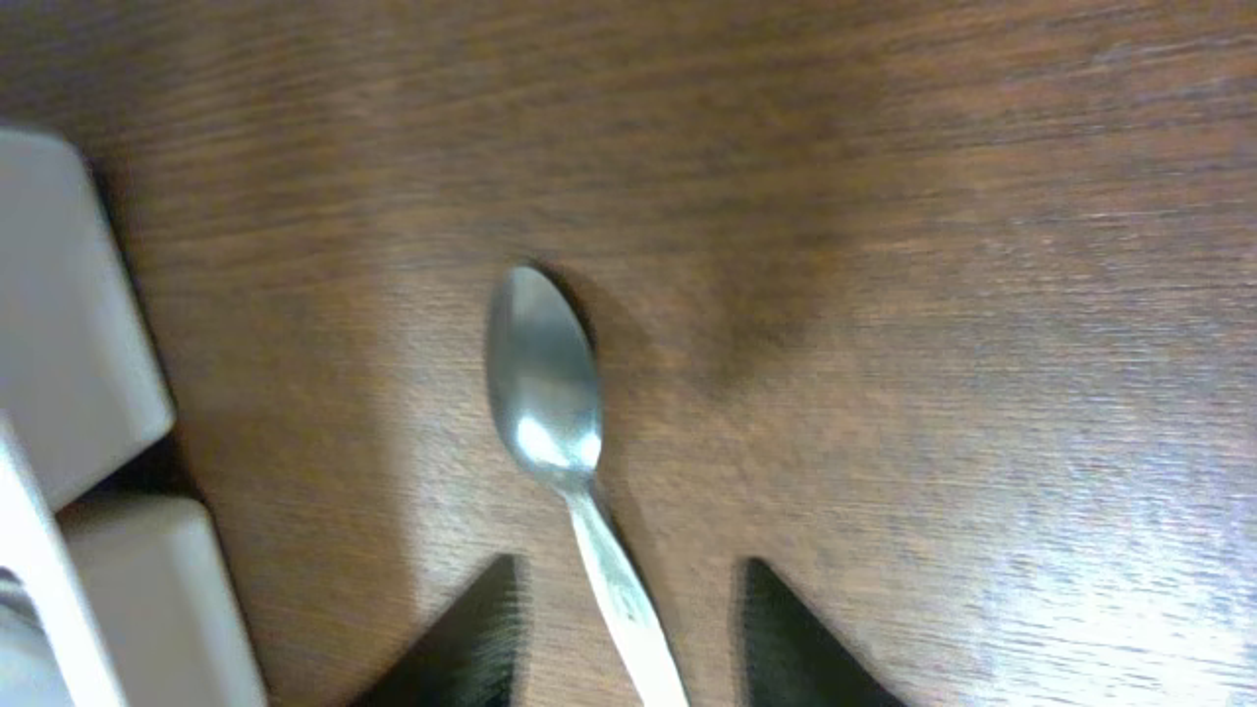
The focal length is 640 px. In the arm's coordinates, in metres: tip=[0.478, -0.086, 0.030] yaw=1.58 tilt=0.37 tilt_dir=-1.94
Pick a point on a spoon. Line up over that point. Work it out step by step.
Spoon: pixel (539, 356)
Spot straight below the gripper: (686, 475)
Gap right in the image ≈ -0.031 m
Gap up in the image ≈ 0.023 m
Image right, in the arm's axes = (cos(yaw), sin(yaw)) = (cos(1.58), sin(1.58)) = (-0.009, 1.000)
Image up, in the arm's axes = (-sin(yaw), cos(yaw)) = (-1.000, -0.009)
Move = gap right × image right + gap up × image up = -0.031 × (-0.009, 1.000) + 0.023 × (-1.000, -0.009) = (-0.023, -0.031) m
Target = tip + move = (0.478, -0.086) + (-0.023, -0.031) = (0.455, -0.117) m
Distance to move = √((-0.023)² + (-0.031)²) = 0.039 m
Lined up before the move (within 0.02 m)? 0.039 ≥ 0.02, so no
